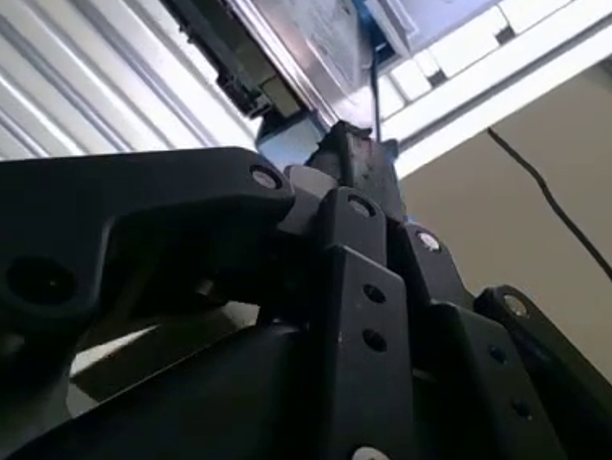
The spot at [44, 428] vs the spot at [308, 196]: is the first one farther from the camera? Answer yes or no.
no

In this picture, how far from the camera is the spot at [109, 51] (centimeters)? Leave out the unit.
31.7

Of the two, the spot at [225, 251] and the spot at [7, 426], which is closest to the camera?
spot at [7, 426]

